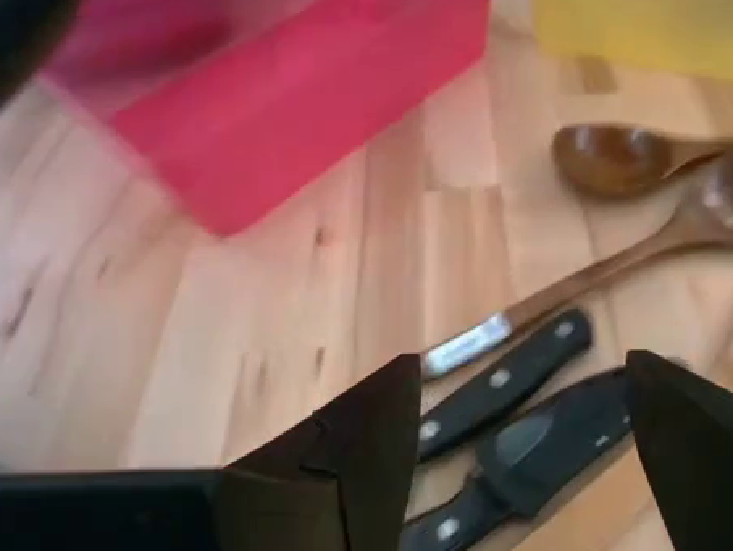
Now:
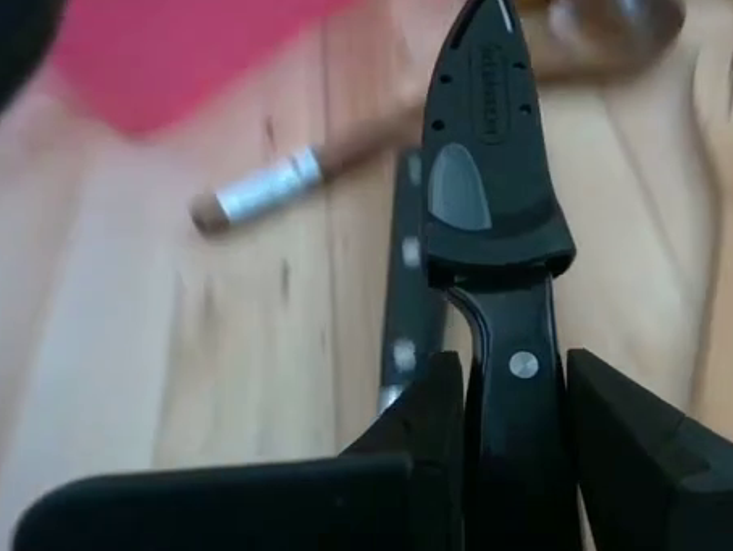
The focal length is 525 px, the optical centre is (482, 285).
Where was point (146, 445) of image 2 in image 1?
hidden
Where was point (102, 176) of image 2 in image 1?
[195, 266]
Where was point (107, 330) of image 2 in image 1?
[189, 390]
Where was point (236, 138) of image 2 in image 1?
[294, 241]
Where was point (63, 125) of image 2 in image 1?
[171, 221]
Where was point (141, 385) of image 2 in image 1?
[209, 435]
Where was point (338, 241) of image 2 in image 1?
[360, 334]
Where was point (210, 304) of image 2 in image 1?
[263, 377]
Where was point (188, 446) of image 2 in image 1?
hidden
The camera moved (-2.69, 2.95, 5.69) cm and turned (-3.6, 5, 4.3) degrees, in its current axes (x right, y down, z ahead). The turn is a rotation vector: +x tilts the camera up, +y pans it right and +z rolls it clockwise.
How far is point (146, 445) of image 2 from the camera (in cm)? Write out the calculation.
In image 1: hidden, so can't triangulate
Estimated depth ≈ 15.4 cm
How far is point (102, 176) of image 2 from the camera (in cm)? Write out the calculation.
In image 1: (195, 266)
Lens distortion: small
With the camera's turn undone = (195, 266) rotated by (3.6, -5, -4.3) degrees = (129, 256)
Disparity in y = 256 − 176 = 80 px
Pixels from centre = 256 − 285 = -29 px
Depth = (focal length × move down − pixels from centre × move ahead) / disparity = (525 × 2.95 − (-29) × 5.69) / 80 = (1548.75 − (-165.01)) / 80 = 1713.76 / 80 = 21.4 cm
